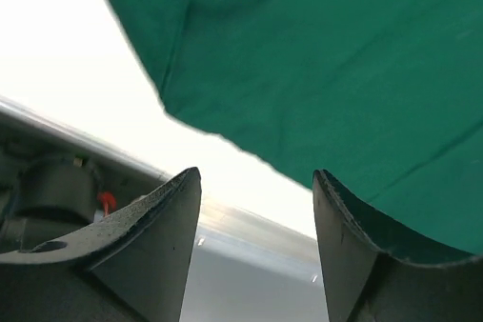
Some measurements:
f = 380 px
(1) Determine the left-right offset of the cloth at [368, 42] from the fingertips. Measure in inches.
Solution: The lateral move that lines the hand up with the cloth at [368, 42] is 3.4 inches to the right.
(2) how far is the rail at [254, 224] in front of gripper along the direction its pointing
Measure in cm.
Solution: For the fingertips to be even with the rail at [254, 224], the arm must advance 12.6 centimeters.
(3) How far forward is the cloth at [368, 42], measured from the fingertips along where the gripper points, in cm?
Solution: Only counting the approach direction, the cloth at [368, 42] is forward of the fingertip plane by 18.7 centimeters.
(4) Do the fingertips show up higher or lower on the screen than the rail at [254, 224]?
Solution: The fingertips are higher in the photo.
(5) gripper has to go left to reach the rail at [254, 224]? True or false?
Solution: true
